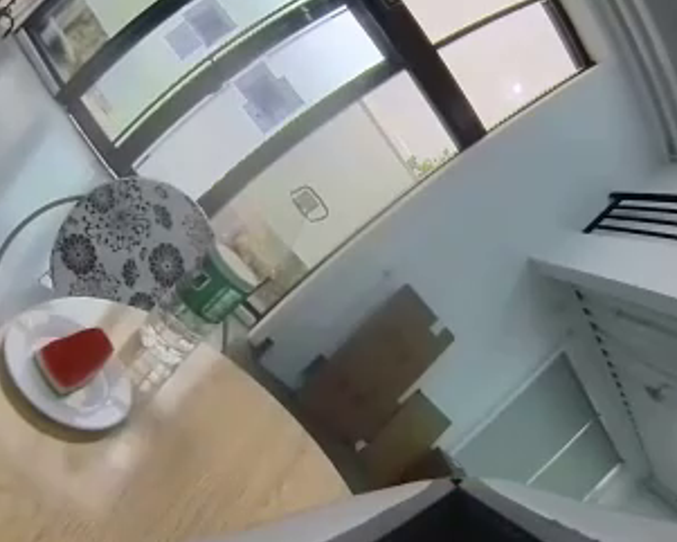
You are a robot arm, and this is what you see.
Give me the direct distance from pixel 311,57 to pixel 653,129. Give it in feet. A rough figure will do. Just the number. 12
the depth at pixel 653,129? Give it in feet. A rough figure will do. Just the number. 8
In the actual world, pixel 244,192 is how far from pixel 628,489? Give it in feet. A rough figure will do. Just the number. 19
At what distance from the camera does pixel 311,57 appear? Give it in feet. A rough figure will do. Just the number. 9
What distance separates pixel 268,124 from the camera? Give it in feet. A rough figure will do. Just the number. 9
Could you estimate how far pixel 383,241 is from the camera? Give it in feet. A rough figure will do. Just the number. 9
